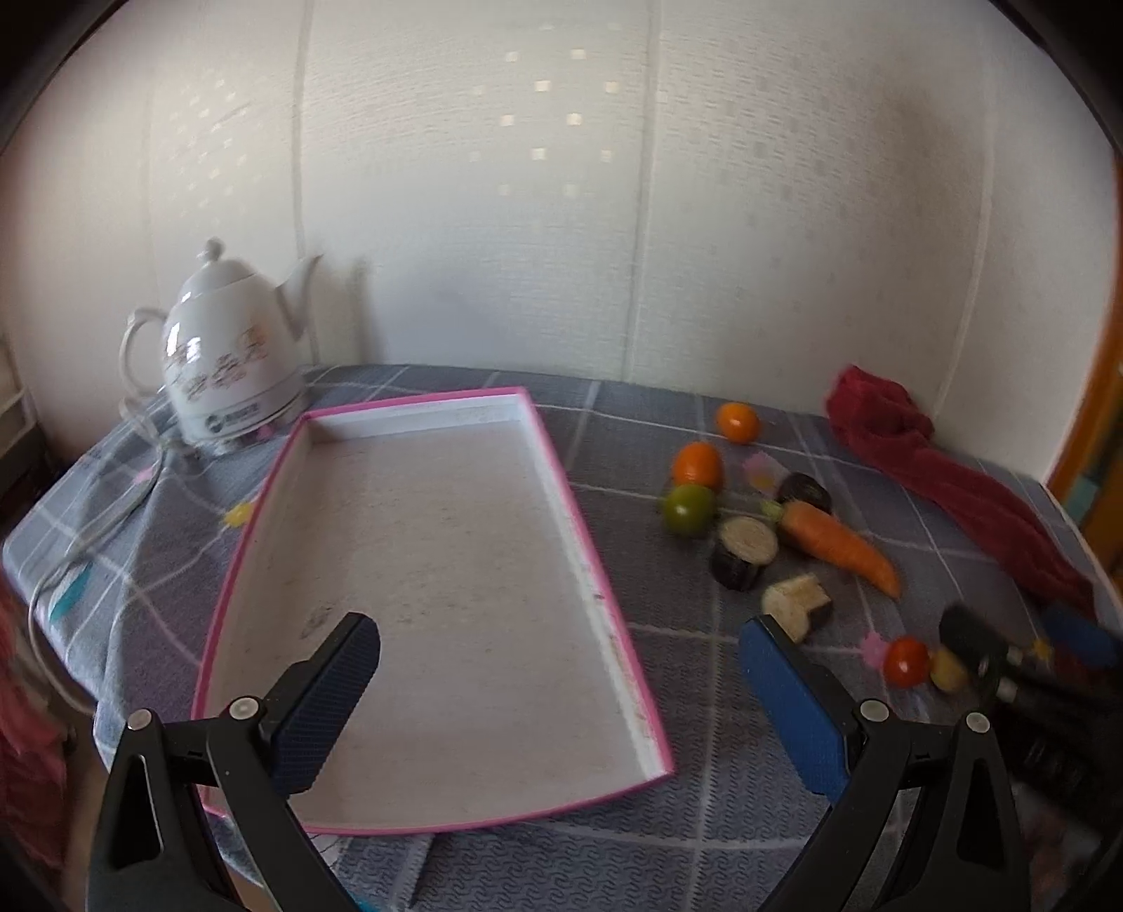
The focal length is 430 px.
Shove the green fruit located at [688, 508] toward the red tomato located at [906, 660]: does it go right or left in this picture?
Right.

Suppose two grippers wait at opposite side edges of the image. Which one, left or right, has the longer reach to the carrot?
Left.

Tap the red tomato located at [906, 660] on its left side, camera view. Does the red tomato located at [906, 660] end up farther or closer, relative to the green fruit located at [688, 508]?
Farther.

